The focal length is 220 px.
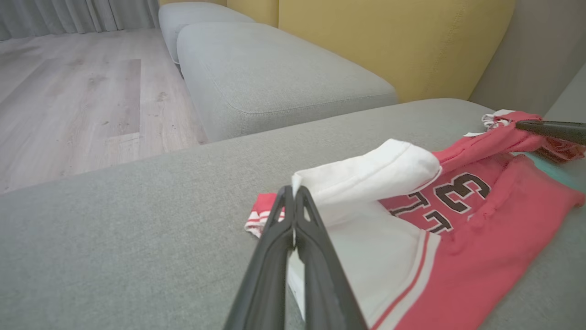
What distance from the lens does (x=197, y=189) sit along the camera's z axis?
0.829ft

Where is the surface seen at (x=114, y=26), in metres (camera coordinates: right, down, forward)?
(-2.057, -1.703, 2.450)

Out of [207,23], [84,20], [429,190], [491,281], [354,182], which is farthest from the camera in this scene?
[84,20]

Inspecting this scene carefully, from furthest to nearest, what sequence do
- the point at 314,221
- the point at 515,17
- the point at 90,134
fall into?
1. the point at 90,134
2. the point at 515,17
3. the point at 314,221

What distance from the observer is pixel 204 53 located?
778 mm

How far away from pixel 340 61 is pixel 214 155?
660 millimetres

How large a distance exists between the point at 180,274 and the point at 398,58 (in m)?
0.824

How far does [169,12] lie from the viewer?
155.2cm

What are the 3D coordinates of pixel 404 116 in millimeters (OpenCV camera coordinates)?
(223, -116, 443)

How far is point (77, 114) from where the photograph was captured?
106.1 centimetres

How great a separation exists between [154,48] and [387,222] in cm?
253.7

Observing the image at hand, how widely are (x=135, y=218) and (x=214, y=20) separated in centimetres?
141.2

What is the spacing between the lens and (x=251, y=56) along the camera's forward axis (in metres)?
0.712

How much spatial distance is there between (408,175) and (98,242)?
26.4cm

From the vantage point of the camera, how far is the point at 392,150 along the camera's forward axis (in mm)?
152

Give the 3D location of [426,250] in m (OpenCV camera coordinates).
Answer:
(0.119, 0.067, 0.197)

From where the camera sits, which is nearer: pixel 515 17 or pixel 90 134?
pixel 515 17

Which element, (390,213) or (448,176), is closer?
(390,213)

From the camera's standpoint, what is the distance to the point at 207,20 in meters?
1.235

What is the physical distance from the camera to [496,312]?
0.177 meters

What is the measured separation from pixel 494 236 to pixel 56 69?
238.8 cm

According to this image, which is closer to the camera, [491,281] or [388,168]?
[388,168]

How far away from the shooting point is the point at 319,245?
7.2 centimetres
